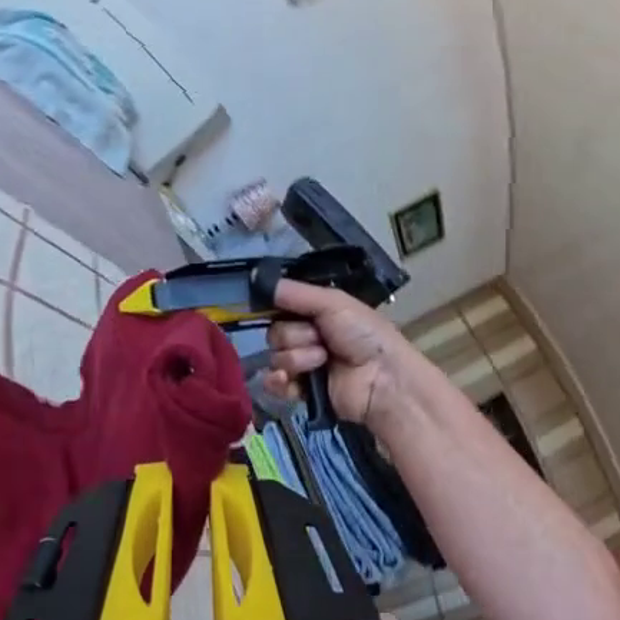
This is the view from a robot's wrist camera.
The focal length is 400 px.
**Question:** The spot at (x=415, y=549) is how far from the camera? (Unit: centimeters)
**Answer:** 79.5 centimeters

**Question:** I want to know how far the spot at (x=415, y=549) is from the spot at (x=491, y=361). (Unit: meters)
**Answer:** 5.033 meters

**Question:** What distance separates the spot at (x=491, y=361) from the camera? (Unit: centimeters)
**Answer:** 533.3 centimeters

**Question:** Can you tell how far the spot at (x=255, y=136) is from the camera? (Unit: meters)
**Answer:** 2.954 meters

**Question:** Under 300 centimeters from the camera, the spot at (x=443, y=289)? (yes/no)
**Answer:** no

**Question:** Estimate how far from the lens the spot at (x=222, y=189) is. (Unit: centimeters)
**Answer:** 312.4 centimeters

